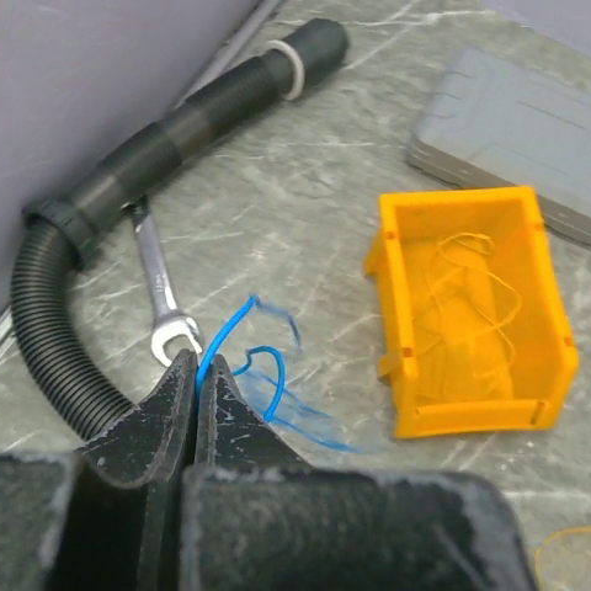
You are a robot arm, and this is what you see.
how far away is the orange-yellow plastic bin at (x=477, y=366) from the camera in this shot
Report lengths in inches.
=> 17.3 inches
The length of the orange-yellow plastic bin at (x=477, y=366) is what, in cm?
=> 18.0 centimetres
